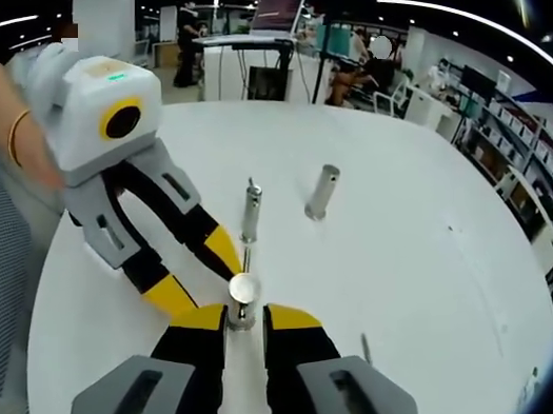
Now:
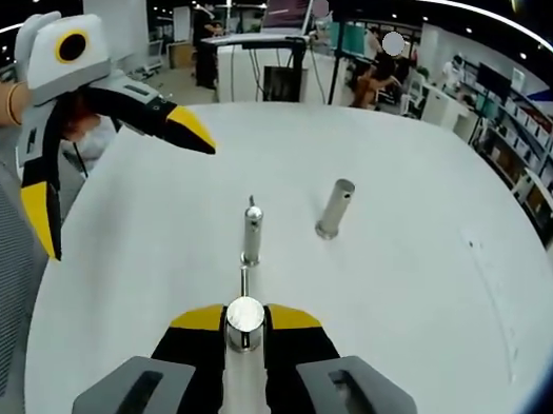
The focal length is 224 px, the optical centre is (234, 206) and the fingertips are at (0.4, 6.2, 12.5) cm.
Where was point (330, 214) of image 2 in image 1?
[318, 197]
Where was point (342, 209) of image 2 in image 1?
[329, 192]
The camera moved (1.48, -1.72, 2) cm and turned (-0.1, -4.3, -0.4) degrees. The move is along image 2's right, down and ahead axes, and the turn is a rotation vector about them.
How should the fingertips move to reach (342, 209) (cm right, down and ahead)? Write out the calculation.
Same point in image 1: (329, 192)
Lens distortion: too large to triangulate
Depth by eye ~ 19.2 cm
Right of the camera ~ 10.1 cm
Down from the camera ~ 0.2 cm
From the fingertips = (right, down, depth) - fingertips = (10.1, 0.2, 19.2) - (0.4, 6.2, 12.5) = (9.7, -6.0, 6.7) cm
If I closed now, would that point be between the fingertips? no
